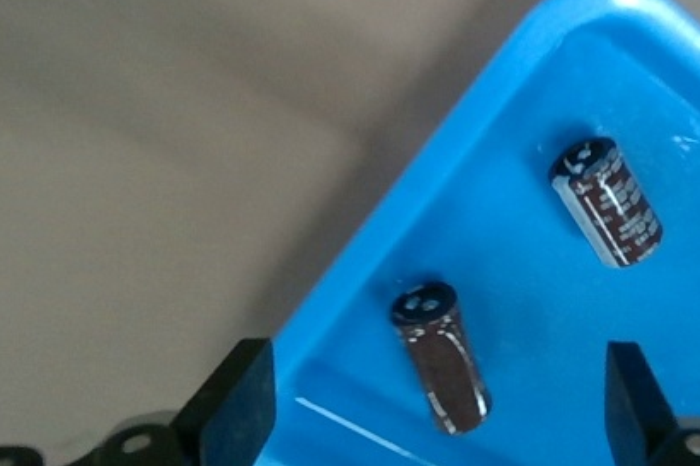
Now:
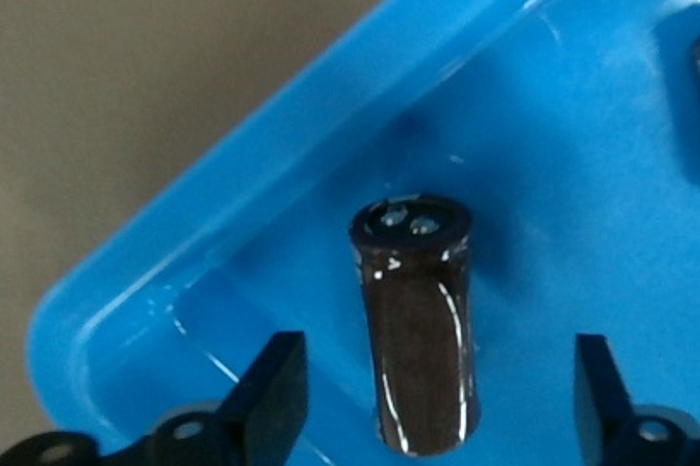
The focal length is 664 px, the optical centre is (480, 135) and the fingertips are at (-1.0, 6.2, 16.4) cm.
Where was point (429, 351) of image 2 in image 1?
[452, 372]
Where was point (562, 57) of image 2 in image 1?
[482, 190]
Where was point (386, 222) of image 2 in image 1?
[409, 308]
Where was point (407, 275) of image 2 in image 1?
[429, 336]
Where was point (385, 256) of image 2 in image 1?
[414, 329]
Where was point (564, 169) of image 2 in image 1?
[500, 249]
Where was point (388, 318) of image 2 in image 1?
[424, 361]
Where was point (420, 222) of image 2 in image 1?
[428, 303]
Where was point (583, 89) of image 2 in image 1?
[498, 203]
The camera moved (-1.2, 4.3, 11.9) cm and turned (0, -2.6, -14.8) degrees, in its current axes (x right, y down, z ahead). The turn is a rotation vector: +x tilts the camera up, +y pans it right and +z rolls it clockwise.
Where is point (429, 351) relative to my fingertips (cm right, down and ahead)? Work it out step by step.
Same point in image 1: (452, 372)
Lens distortion: small, but there's too little parallax to triangulate reliably
Estimated depth ≈ 15.7 cm
Right of the camera = (x - centre x) × depth / focal length = (429 - 480) × 15.7 / 664 = -1.2 cm
Down from the camera = (y - centre y) × depth / focal length = (351 - 135) × 15.7 / 664 = 5.1 cm
From the fingertips = (right, down, depth) - fingertips = (-1.2, 5.1, 15.7) - (-1.0, 6.2, 16.4) = (-0.2, -1.1, -0.7) cm
Between the fingers? maybe
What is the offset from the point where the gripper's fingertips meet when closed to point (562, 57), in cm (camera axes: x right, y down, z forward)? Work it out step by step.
Same point in image 1: (482, 190)
Lens distortion: small
Without the rotation = (482, 190) rotated by (0, 2.6, 14.8) degrees = (498, 193)
Parallax in y = 193 - 57 = 136 px
Pixels from centre = 193 - 135 = 58 px
Depth = (focal length × move down - pixels from centre × move ahead) / parallax = (664 × 4.3 - 58 × 11.9) / 136 = (2855.2 - 690.2) / 136 = 2165 / 136 = 15.9 cm
Right of the camera = (x - centre x) × depth / focal length = (562 - 480) × 15.9 / 664 = 2.0 cm
Down from the camera = (y - centre y) × depth / focal length = (57 - 135) × 15.9 / 664 = -1.9 cm
From the fingertips = (right, down, depth) - fingertips = (2.0, -1.9, 15.9) - (-1.0, 6.2, 16.4) = (3.0, -8.1, -0.5) cm
Between the fingers? no
